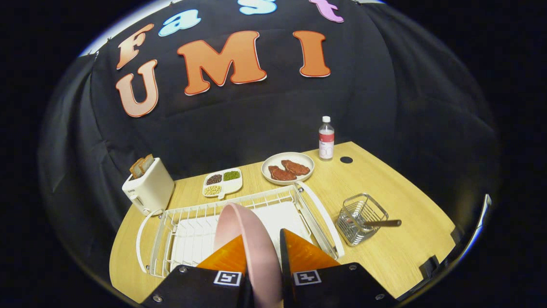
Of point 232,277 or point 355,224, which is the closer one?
point 232,277

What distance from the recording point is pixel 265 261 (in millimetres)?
78

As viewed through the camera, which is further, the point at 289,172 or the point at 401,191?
the point at 289,172

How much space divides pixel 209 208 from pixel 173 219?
135 millimetres

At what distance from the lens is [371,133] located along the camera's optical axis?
0.772m

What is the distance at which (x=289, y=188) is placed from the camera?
0.393 metres

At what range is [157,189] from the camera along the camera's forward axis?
423 mm

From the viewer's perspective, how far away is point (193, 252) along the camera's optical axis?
0.274 metres

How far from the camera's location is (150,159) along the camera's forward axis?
0.463 m

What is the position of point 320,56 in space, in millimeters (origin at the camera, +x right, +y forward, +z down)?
(217, 572, -521)

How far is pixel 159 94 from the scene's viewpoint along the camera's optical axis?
52.7 cm

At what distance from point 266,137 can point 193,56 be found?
55.7 centimetres

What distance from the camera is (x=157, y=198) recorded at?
1.326ft

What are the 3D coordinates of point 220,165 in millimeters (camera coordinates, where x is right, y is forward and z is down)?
(-261, 746, 60)

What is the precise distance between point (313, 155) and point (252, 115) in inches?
13.07

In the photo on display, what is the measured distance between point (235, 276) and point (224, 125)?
0.676 meters

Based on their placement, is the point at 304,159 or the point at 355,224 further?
the point at 304,159

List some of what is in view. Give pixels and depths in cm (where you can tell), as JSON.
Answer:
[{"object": "white toaster", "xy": [148, 190], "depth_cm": 37.1}, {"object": "clear bottle", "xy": [326, 139]}, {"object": "white wire dish rack", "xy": [196, 235]}, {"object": "pink plate", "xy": [247, 246], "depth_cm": 8.6}, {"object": "wooden table", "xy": [388, 188], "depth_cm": 38.6}, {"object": "white plate", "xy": [288, 167], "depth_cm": 58.0}]
